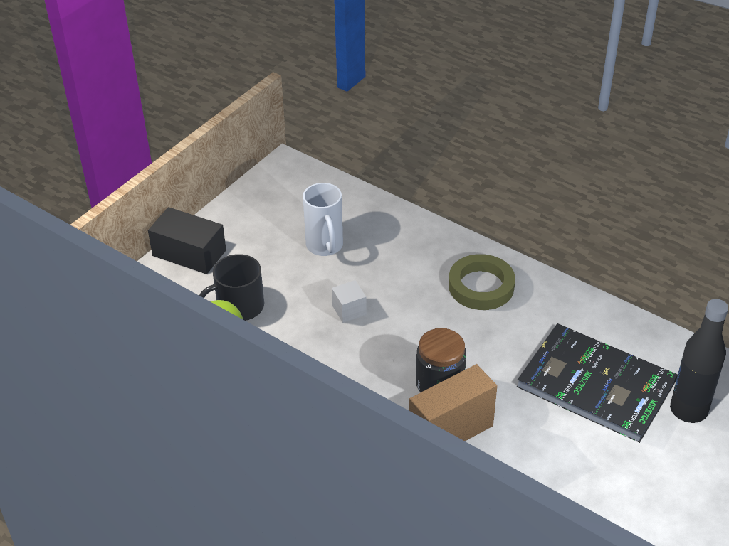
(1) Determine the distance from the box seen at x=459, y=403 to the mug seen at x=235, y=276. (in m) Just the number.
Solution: 0.5
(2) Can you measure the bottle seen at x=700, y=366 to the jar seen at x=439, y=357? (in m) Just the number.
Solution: 0.4
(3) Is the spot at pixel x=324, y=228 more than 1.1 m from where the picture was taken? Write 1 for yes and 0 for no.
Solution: 1
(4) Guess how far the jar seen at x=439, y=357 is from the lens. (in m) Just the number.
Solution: 1.9
